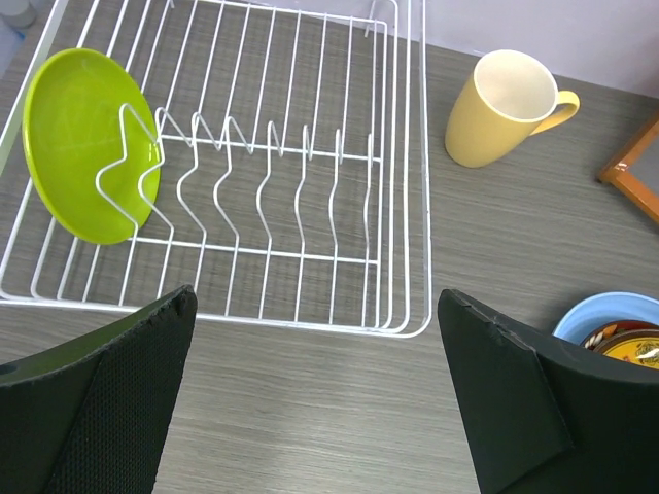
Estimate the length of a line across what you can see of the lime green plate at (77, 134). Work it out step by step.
Physical size ~ 14.6 cm
Opposite edges: (73, 49), (109, 244)
Size in the image = sqrt((109 - 73)**2 + (244 - 49)**2) = 198 px
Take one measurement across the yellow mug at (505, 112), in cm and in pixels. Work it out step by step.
Physical size ~ 8.5 cm
Opposite edges: (477, 63), (522, 141)
Size in the image = sqrt((522 - 477)**2 + (141 - 63)**2) = 90 px
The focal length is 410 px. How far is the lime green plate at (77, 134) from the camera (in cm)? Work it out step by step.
Distance = focal length * physical size / size in the image = 410 * 14.6 / 198 = 30.2 cm
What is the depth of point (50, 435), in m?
0.069
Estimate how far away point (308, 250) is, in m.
0.394
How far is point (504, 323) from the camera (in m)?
0.107
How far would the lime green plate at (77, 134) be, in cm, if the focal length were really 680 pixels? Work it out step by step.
Distance = focal length * physical size / size in the image = 680 * 14.6 / 198 = 50.1 cm
